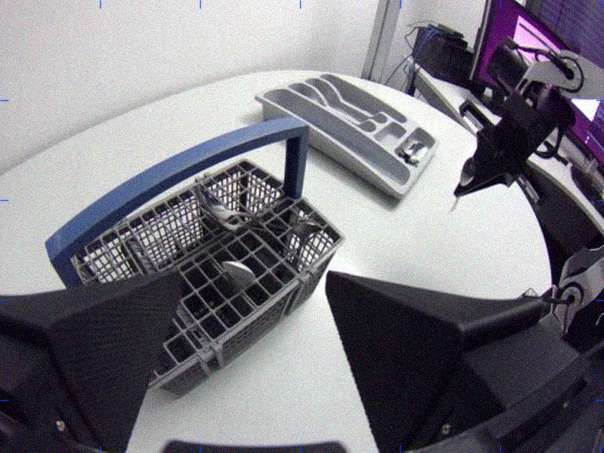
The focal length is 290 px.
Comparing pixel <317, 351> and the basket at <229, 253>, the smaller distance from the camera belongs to the basket at <229, 253>.
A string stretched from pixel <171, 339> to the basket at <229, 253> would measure 8.5 cm.
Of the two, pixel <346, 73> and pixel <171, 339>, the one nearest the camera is pixel <171, 339>.
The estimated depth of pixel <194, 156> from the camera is 15.6 cm.
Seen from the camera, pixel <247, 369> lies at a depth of 28.2 cm.
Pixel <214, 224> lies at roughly 24.2 cm from the camera.
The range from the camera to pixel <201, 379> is 24.3 cm.
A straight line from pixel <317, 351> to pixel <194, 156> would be 25.8 cm long.
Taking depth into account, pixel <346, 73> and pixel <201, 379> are 130.1 cm apart.
